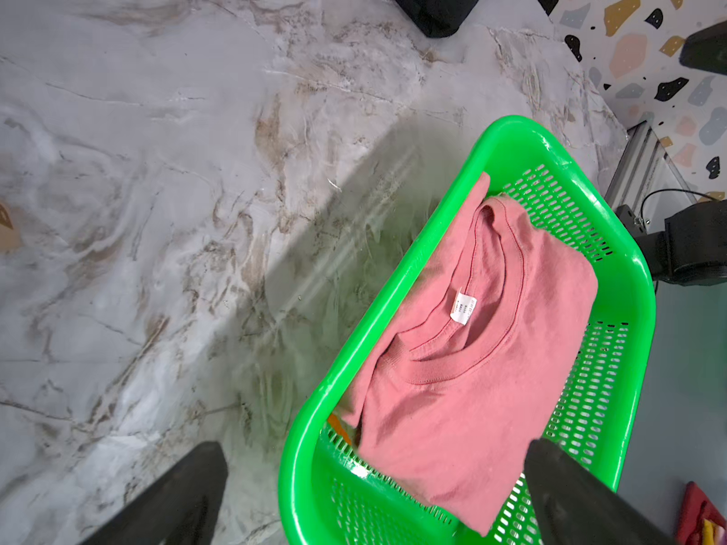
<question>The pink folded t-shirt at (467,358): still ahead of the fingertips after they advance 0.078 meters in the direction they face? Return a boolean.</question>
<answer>True</answer>
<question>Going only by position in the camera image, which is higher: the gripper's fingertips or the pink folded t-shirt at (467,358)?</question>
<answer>The pink folded t-shirt at (467,358)</answer>
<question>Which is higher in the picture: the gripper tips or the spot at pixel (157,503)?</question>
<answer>The gripper tips</answer>
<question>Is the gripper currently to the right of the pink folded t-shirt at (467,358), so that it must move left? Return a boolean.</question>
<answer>False</answer>
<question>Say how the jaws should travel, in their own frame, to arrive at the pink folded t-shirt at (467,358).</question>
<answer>Right: 0.076 meters, down: 0.087 meters and forward: 0.144 meters</answer>
